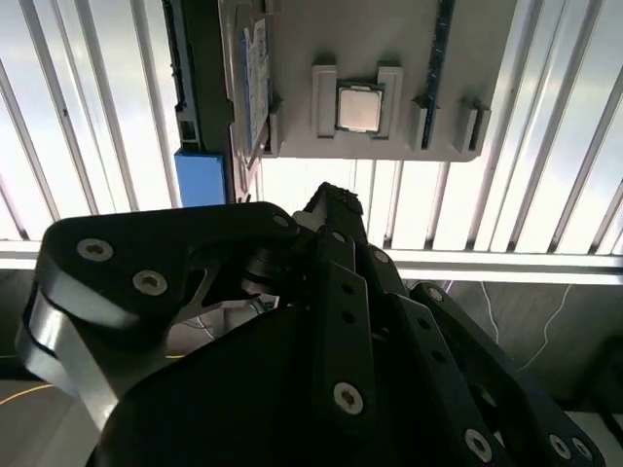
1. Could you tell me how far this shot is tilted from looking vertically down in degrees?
32
